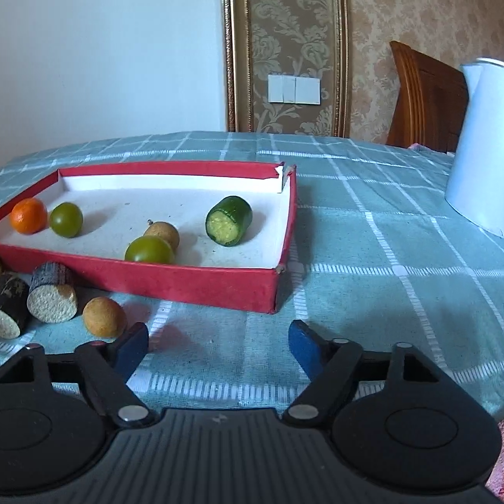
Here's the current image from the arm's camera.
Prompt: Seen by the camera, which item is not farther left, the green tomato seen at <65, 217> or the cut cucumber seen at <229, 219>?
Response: The cut cucumber.

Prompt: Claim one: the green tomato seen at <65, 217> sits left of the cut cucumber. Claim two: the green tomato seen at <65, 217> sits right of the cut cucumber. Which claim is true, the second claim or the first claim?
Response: The first claim.

